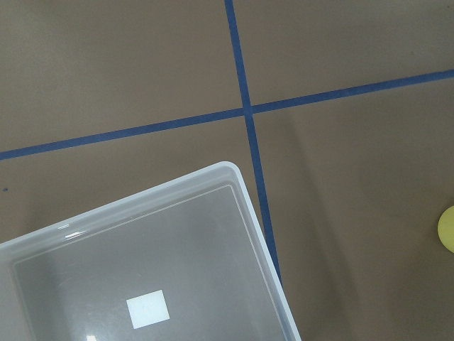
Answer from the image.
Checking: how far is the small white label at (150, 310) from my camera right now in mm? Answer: 383
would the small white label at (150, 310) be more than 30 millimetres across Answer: yes
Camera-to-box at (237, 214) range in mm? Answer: 388
